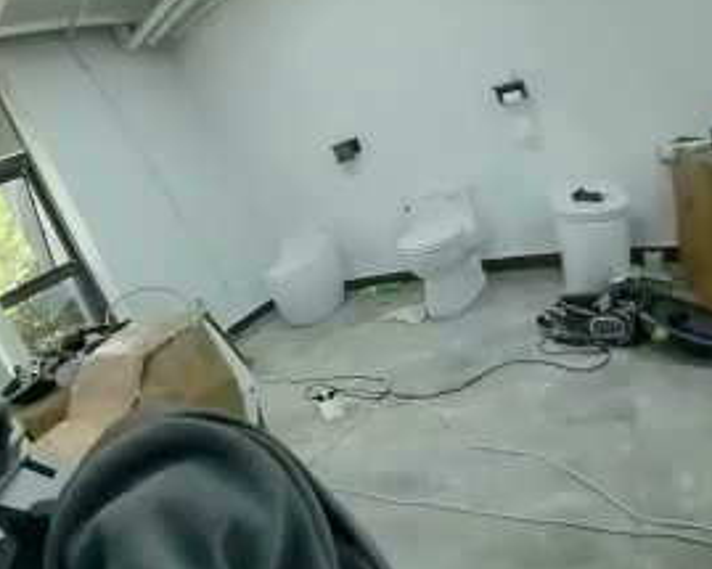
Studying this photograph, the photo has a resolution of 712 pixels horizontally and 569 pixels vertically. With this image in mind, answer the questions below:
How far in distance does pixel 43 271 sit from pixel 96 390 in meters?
1.726

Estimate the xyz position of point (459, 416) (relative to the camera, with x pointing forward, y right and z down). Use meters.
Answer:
(1.463, 0.387, 0.446)

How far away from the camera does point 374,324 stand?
2.561 metres

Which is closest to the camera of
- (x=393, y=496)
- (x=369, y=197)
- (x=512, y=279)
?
(x=393, y=496)

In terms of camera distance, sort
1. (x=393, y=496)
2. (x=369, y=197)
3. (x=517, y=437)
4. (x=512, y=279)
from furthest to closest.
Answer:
(x=369, y=197)
(x=512, y=279)
(x=517, y=437)
(x=393, y=496)

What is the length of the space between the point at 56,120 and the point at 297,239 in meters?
1.911

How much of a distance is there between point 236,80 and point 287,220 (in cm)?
116.4

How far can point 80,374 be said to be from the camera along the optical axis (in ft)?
4.081

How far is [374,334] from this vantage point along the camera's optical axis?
7.921 ft

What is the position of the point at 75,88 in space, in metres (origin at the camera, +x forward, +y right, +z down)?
(2.390, -1.770, -1.544)

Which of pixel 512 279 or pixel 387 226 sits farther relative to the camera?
pixel 387 226

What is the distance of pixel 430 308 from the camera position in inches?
97.12

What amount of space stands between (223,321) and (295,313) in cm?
64.2

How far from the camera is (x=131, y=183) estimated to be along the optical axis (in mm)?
2622

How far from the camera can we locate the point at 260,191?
3387 millimetres

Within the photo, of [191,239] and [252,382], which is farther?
[191,239]

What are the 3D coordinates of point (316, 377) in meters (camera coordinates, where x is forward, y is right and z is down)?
(2.066, -0.188, 0.467)

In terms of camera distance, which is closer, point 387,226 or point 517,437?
point 517,437

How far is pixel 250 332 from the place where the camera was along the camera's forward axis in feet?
10.451

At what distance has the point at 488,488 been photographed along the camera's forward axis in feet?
3.621

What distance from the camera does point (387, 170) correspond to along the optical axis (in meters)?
2.958

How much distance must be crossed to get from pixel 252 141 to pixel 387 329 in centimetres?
187.3

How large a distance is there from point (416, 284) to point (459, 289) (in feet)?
2.212
